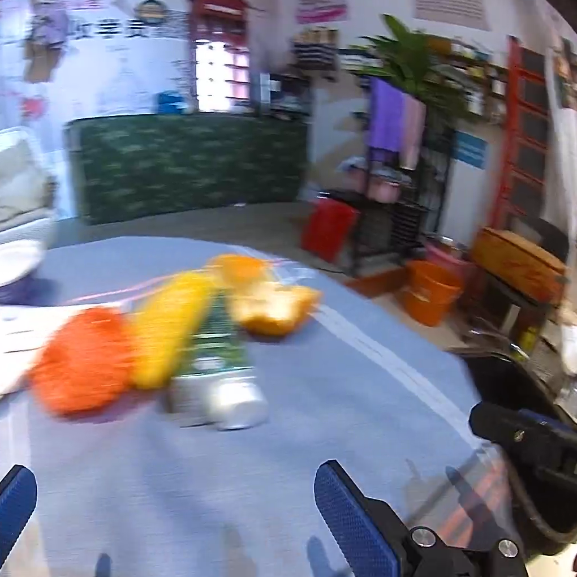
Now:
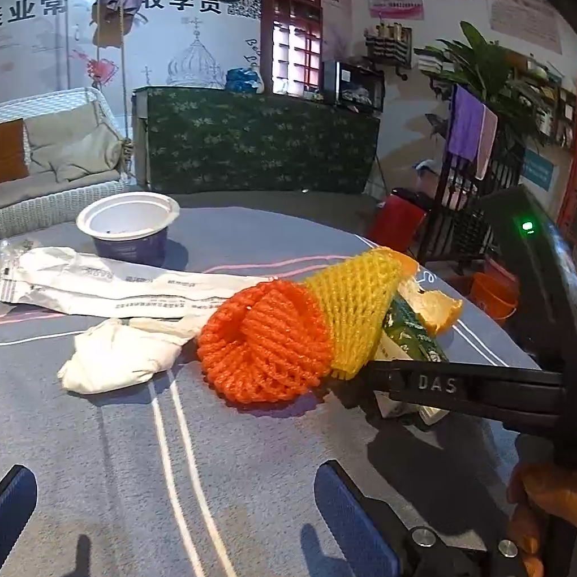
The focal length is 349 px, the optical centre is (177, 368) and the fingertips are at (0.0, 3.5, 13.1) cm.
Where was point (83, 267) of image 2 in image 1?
out of view
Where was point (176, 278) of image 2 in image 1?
[36, 314]
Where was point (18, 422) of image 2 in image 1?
out of view
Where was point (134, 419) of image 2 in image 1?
out of view
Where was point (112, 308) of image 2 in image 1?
out of view
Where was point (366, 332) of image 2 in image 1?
[163, 344]
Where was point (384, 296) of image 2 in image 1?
[183, 309]
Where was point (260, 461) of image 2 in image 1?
[73, 461]
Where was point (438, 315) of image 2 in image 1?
[292, 310]
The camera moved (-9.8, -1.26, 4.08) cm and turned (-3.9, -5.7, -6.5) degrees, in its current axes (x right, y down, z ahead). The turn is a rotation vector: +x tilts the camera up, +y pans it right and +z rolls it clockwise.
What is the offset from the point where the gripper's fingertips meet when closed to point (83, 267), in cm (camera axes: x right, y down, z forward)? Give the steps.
Same point in image 1: out of view, so can't triangulate
Depth ≈ 28.6 cm
Right of the camera ≈ -8.1 cm
Down from the camera ≈ -8.7 cm
From the fingertips = (right, down, depth) − fingertips = (-8.1, -8.7, 28.6) − (0.0, 3.5, 13.1) = (-8.1, -12.2, 15.5) cm
If I closed now, would that point be between the fingertips? no
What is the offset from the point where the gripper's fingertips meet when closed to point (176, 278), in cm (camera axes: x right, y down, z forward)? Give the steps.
Same point in image 1: (36, 314)
Lens distortion: too large to triangulate
Depth ≈ 29.8 cm
Right of the camera ≈ -0.1 cm
Down from the camera ≈ -7.9 cm
From the fingertips = (right, down, depth) − fingertips = (-0.1, -7.9, 29.8) − (0.0, 3.5, 13.1) = (-0.1, -11.4, 16.7) cm
If I closed now, would that point be between the fingertips? no
